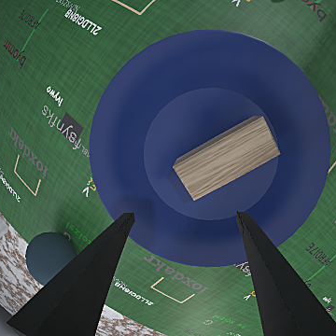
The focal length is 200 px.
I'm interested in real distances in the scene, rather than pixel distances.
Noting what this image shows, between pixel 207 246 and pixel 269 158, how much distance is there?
0.098 meters

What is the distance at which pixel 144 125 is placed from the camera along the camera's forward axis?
0.157 metres

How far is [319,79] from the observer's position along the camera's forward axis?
4.86 inches

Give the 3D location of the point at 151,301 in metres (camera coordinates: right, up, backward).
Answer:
(-0.028, -0.177, -0.223)

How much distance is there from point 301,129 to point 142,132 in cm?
13.0

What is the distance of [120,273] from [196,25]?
27.3 centimetres

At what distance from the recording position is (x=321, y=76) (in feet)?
0.401

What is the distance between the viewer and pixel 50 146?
0.185 m

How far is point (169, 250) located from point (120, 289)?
0.407 ft

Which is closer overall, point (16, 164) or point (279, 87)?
point (279, 87)

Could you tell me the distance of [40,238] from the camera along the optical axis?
0.577ft

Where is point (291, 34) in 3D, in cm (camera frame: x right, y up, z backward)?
(10.2, 11.8, -11.8)

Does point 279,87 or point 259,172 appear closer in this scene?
point 279,87

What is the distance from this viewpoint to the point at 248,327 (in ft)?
0.716

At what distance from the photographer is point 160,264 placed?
7.87 inches

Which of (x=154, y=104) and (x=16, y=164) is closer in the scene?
(x=154, y=104)

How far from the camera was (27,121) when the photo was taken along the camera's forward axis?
0.604 ft

